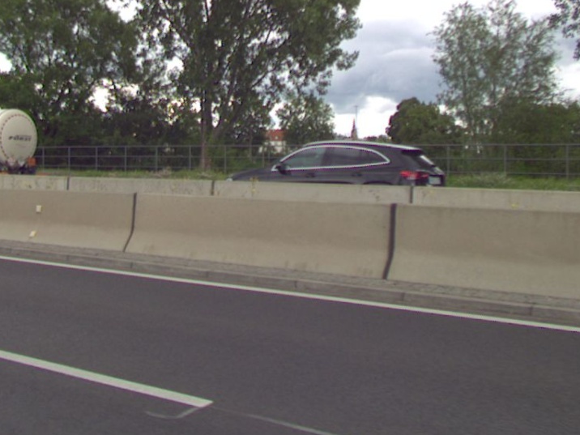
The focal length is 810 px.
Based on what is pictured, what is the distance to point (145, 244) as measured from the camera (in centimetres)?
989

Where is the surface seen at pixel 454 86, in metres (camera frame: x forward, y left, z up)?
(36.54, -7.06, 5.63)

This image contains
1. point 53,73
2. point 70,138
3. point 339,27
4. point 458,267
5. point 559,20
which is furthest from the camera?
point 70,138

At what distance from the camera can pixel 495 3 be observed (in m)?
36.7

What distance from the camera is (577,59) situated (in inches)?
1236

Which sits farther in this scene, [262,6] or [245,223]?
[262,6]

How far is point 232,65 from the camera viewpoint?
3718 cm

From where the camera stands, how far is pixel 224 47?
3844 cm

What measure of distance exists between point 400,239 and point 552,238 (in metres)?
1.40

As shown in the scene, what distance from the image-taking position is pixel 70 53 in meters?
46.9

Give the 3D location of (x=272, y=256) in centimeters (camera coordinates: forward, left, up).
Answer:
(889, 21, -40)

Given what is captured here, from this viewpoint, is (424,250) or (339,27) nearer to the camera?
(424,250)

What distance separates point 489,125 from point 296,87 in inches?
396

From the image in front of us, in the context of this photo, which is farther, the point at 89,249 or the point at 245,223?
the point at 89,249

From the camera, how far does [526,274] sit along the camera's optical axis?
25.1ft

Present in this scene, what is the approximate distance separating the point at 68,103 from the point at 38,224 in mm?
34727

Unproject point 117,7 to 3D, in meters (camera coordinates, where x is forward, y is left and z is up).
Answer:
(44.71, 9.85, 11.68)

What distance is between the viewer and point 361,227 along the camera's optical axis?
28.0 feet

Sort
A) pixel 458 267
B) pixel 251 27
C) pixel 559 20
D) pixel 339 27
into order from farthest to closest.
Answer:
pixel 339 27 > pixel 251 27 > pixel 559 20 > pixel 458 267

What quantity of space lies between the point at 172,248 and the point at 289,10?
89.6ft

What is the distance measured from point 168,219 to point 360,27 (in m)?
32.4

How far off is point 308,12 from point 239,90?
6.98 m

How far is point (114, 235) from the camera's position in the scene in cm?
1024
